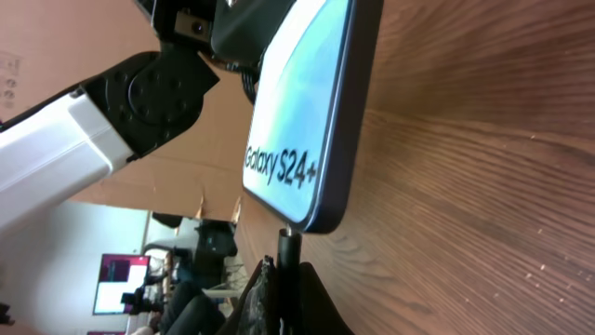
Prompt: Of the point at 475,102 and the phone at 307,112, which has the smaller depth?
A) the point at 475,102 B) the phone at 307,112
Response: B) the phone at 307,112

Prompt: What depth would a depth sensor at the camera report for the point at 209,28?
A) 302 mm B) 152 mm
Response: B) 152 mm

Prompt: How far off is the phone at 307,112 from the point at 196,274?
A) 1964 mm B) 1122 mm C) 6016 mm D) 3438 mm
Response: D) 3438 mm

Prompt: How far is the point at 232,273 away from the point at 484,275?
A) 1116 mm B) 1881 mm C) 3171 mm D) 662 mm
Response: C) 3171 mm

